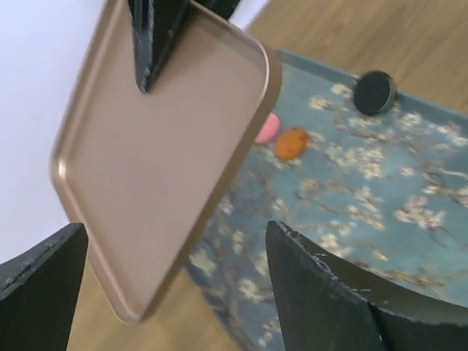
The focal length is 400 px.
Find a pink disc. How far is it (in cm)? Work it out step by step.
Location: (272, 133)
Edge pixels: (262, 143), (277, 116)
Span in pixels = sqrt((277 - 262)^2 + (143 - 116)^2) = 31 px
Real span: about 4.1 cm
Distance from the camera = focal length * real span / span in pixels = 400 * 4.1 / 31 = 52.9 cm
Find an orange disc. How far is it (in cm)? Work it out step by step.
Location: (290, 145)
Edge pixels: (278, 157), (304, 130)
Span in pixels = sqrt((304 - 278)^2 + (157 - 130)^2) = 37 px
Real span: about 4.4 cm
Distance from the camera = focal length * real span / span in pixels = 400 * 4.4 / 37 = 47.6 cm
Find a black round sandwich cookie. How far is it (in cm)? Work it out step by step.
Location: (375, 90)
Edge pixels: (375, 70), (375, 114)
Span in pixels = 114 - 70 = 44 px
Real span: about 4.7 cm
Distance from the camera = focal length * real span / span in pixels = 400 * 4.7 / 44 = 42.7 cm
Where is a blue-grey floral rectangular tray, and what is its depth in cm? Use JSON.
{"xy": [398, 190], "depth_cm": 38.3}
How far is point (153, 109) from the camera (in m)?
0.268
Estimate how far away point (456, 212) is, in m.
0.343
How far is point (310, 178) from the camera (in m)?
0.454
